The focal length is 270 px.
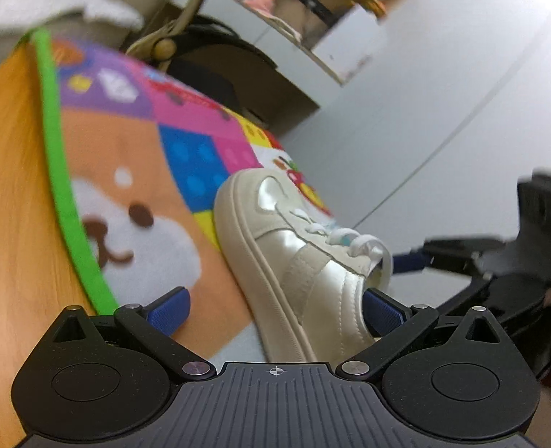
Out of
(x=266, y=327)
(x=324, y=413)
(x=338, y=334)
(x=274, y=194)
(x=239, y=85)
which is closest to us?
(x=324, y=413)

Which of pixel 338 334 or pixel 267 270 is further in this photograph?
pixel 267 270

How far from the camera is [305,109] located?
1402mm

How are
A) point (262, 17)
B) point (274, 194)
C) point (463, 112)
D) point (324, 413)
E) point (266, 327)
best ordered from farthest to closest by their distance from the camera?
point (262, 17), point (463, 112), point (274, 194), point (266, 327), point (324, 413)

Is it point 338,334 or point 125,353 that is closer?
point 125,353

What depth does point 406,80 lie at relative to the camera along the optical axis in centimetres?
85.6

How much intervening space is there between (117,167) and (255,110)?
1628mm

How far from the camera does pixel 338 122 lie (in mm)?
1115

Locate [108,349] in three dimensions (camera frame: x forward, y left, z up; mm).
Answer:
(60, 48, -36)

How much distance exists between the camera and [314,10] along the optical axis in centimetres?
130.3

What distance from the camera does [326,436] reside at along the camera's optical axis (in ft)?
0.126

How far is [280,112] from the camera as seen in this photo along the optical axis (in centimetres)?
161.7

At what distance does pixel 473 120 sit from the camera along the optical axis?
57.3cm

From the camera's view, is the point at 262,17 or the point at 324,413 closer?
the point at 324,413

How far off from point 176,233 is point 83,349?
0.456ft

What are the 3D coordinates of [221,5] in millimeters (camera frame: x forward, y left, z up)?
(863, 231, 943)

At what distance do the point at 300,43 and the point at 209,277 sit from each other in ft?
4.074

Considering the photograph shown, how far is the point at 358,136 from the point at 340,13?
908 millimetres

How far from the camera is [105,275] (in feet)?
0.421

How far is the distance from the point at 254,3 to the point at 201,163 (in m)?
1.268

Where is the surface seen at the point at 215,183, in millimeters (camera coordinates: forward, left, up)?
(272, 62, 42)

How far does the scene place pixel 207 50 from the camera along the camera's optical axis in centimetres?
120.2

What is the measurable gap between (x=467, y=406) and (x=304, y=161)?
3.989 feet
